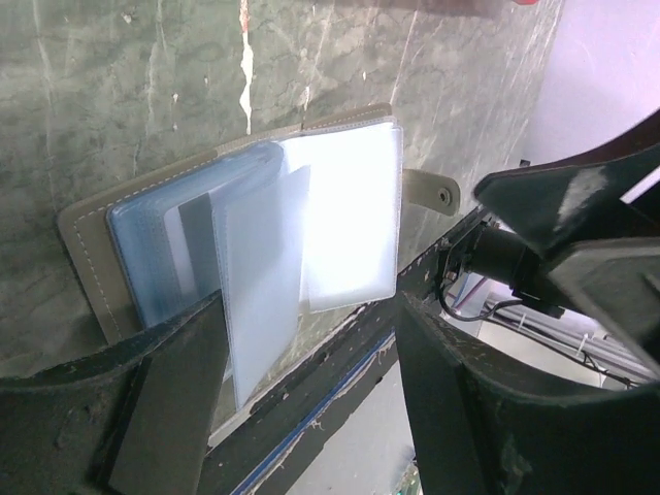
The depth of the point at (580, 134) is 63.9cm.
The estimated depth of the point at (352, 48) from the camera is 19.7cm.
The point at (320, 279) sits 20.8cm from the camera.
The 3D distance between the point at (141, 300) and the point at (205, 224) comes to 3.4cm.
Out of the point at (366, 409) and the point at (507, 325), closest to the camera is the point at (366, 409).
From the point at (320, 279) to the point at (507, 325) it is 69.3cm.
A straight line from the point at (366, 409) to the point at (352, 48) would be 32.2cm long.
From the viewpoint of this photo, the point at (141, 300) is 13.8cm away.
